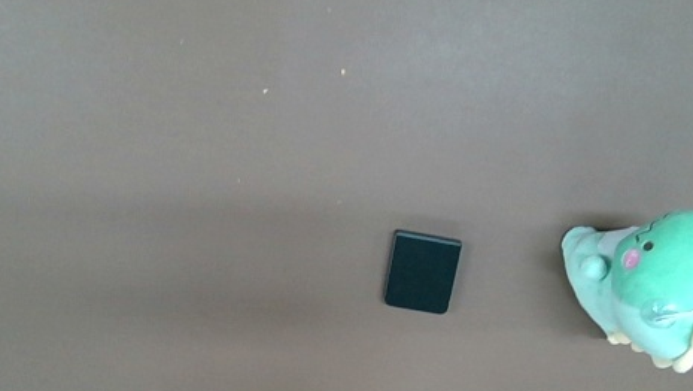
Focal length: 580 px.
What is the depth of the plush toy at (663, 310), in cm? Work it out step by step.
True span ≈ 12.3 cm
Opposite edges: (650, 223), (672, 367)
Apparent span = √((672 - 650)² + (367 - 223)²) = 146 px
Distance = focal length × true span / apparent span = 580 × 12.3 / 146 = 48.9 cm
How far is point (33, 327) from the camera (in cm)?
68.3
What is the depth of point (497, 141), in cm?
59.8
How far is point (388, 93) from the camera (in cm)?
59.3
